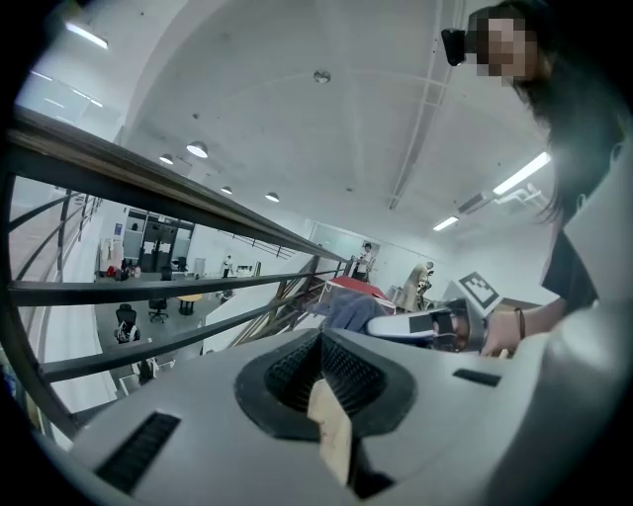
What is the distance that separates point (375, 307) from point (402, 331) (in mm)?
47

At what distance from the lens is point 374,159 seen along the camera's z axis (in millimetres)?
3411

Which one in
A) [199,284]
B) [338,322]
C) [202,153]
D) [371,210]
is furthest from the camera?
[371,210]

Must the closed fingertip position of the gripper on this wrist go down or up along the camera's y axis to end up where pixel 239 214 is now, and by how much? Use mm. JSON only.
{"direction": "up", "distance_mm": 166}

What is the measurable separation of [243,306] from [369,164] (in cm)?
473.7

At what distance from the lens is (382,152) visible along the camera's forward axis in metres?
3.070

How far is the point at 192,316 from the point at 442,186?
900.8 cm

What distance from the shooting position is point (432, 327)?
0.464 ft

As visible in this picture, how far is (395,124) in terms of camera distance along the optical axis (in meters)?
2.162

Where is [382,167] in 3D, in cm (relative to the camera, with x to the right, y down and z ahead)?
(171.4, -236.5, 359.7)

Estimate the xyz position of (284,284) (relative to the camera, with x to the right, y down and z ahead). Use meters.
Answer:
(-1.058, 0.924, 4.339)

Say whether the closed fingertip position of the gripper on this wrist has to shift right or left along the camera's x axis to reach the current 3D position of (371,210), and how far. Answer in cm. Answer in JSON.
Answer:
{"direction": "right", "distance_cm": 210.3}

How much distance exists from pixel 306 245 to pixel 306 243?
1.8cm

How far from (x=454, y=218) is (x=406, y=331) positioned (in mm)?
4728

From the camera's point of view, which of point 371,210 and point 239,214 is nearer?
point 239,214

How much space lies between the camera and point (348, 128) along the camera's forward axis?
2696 mm

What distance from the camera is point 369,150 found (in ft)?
10.391

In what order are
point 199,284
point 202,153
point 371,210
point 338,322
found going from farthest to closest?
point 371,210 > point 202,153 > point 199,284 > point 338,322

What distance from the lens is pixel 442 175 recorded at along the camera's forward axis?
2764mm

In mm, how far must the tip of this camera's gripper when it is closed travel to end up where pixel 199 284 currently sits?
441

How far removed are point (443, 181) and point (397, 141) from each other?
5.310ft

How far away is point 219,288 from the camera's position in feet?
1.436

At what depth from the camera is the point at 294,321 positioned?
1.313m

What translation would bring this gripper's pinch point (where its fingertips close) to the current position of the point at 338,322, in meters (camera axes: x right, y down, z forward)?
(0.014, 0.029, 0.057)

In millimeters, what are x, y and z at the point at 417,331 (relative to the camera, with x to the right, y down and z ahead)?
(112, 90, 141)

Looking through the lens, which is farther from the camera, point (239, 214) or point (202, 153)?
point (202, 153)

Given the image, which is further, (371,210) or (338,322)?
(371,210)
